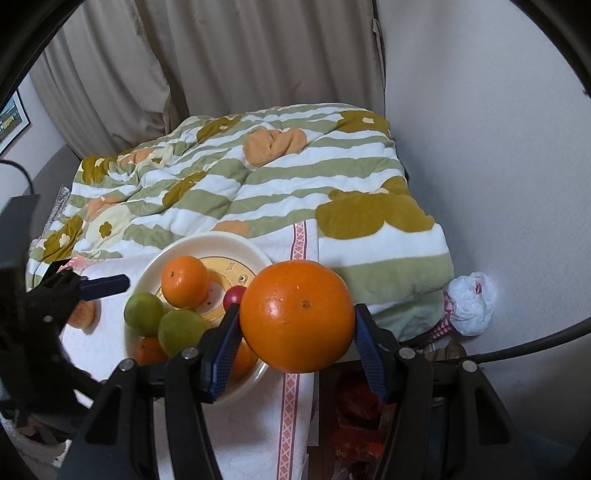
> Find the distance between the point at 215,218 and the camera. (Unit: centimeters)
That's 58.7 cm.
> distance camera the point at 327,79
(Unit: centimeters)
Roughly 96.3 cm from the viewpoint.
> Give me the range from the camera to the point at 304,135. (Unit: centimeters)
The camera is 71.6 cm from the point at 304,135.
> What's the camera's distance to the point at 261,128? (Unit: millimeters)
It's about 764 mm away.
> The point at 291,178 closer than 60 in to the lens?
Yes
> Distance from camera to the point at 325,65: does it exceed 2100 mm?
No
